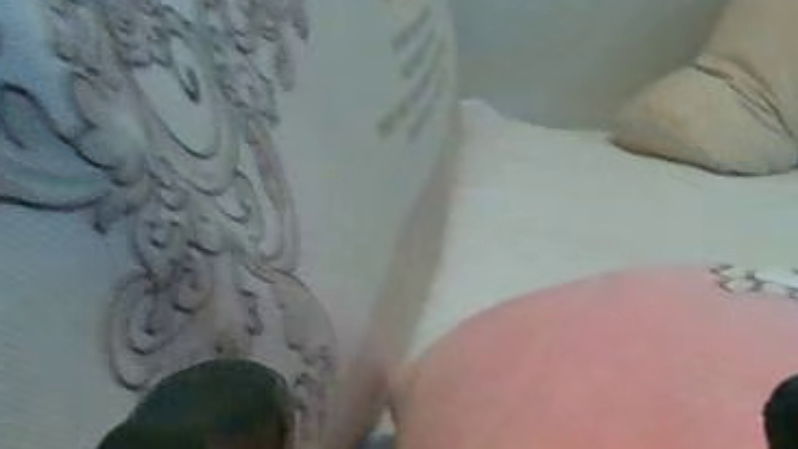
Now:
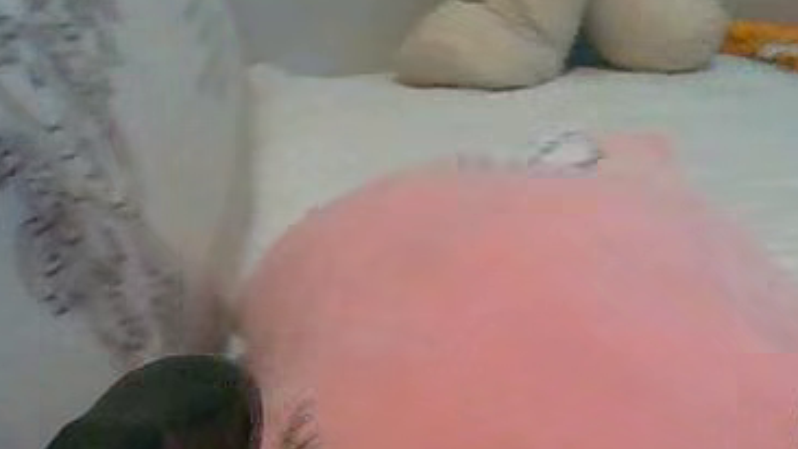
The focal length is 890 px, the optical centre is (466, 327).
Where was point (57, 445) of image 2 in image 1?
on the gripper
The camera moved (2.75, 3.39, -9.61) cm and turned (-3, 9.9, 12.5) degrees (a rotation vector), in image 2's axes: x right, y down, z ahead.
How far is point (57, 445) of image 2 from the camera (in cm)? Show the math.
Match in image 1: it moves with the camera, so can't triangulate
Depth ≈ 7.6 cm
